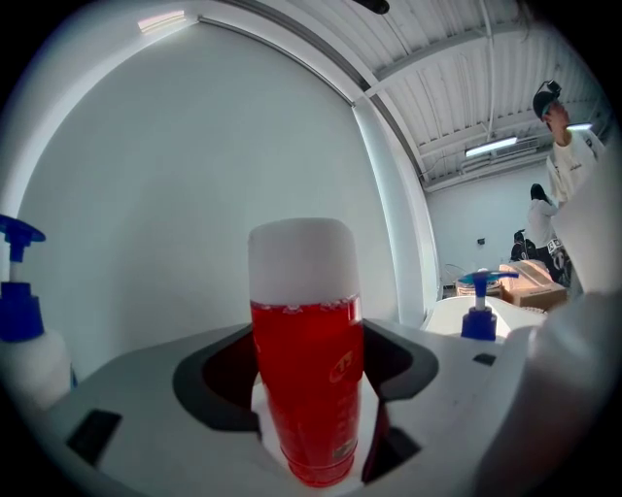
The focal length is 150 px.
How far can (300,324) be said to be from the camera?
0.203ft

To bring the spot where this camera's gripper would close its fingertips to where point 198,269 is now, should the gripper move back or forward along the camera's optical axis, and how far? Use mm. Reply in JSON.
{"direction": "forward", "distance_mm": 101}

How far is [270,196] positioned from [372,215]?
62.1 centimetres

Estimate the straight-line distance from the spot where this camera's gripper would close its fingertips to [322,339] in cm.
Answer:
4.9

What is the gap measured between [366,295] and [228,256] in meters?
0.546

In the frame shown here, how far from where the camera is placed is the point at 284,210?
13.94 inches

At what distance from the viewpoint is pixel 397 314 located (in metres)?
0.855

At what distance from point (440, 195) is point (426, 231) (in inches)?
85.09

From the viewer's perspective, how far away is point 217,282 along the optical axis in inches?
8.96

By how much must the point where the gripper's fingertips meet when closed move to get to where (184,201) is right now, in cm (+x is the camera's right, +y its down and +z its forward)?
(-23.2, -13.8, 9.5)

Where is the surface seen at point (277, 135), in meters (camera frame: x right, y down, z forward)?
(-0.103, -0.349, 0.378)

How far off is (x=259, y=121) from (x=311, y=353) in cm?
53.2

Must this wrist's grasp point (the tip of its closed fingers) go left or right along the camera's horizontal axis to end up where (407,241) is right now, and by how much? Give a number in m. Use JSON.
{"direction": "right", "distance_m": 0.620}

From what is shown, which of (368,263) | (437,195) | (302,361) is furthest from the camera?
(437,195)

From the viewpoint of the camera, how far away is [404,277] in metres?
0.863

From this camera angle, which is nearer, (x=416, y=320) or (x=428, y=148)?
(x=416, y=320)

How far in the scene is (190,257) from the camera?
20.4 centimetres

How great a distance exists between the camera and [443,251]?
8.482 feet

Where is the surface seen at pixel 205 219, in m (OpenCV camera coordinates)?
(-0.191, -0.053, 0.229)

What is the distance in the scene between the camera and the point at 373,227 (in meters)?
0.749

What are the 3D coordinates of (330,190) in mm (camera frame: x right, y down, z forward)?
(72, -214, 514)

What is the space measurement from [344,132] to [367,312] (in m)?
0.996

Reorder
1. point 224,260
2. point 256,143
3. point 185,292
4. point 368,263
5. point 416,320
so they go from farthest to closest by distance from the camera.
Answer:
point 416,320 > point 368,263 > point 256,143 > point 224,260 > point 185,292

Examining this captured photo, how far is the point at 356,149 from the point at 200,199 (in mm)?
936

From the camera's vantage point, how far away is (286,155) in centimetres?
38.9

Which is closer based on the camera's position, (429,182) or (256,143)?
(256,143)

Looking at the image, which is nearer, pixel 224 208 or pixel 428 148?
pixel 224 208
